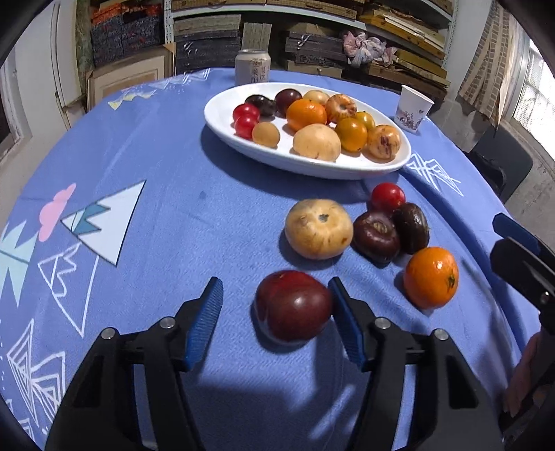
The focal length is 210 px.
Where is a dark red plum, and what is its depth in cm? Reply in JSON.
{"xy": [293, 305], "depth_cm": 8.8}
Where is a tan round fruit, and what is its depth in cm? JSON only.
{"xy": [318, 229], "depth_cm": 12.5}
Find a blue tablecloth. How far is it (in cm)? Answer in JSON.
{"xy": [167, 222], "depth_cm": 15.1}
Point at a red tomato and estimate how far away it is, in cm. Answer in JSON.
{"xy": [387, 197], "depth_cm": 15.8}
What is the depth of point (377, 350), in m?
0.06
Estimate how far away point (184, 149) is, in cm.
21.2
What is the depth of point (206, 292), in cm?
9.8
